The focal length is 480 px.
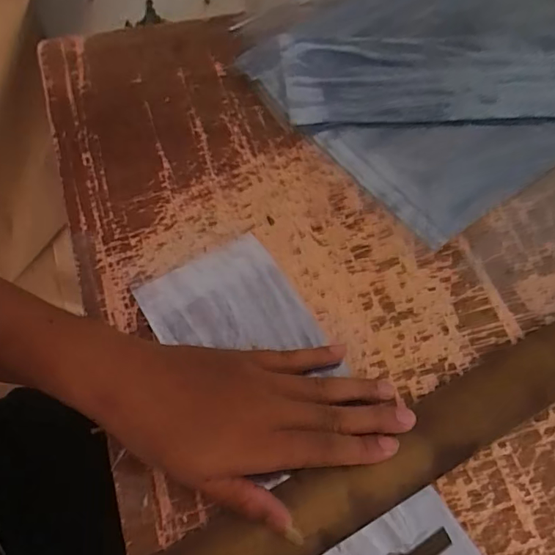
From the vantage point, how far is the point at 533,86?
0.485 metres

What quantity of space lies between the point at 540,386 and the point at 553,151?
23.4cm

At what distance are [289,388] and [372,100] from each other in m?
0.289

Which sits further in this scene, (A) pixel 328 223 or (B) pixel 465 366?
(A) pixel 328 223

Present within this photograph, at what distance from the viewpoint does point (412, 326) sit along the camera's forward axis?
362mm

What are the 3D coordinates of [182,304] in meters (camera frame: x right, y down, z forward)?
(-0.070, 0.022, 0.351)

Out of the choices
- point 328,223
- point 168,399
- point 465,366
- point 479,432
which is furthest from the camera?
point 328,223

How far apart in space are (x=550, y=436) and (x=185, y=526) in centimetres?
25.3

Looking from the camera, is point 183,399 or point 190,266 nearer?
point 183,399

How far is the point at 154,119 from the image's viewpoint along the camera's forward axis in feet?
1.480

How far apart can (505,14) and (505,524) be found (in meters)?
0.474

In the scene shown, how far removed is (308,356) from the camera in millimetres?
325

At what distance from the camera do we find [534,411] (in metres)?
0.323

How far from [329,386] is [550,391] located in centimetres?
15.6

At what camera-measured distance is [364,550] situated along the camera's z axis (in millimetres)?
270

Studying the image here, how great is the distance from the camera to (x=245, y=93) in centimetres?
47.1

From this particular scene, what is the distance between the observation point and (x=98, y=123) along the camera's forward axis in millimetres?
452

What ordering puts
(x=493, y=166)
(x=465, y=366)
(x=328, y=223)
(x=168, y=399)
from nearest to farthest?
1. (x=168, y=399)
2. (x=465, y=366)
3. (x=328, y=223)
4. (x=493, y=166)

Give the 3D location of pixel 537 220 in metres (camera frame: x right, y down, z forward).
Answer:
(0.219, -0.044, 0.429)

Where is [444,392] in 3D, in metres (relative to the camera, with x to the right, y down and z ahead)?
(0.115, 0.081, 0.328)

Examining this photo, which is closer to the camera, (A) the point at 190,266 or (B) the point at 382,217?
(A) the point at 190,266

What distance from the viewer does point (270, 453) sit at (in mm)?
263

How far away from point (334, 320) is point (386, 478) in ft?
0.386
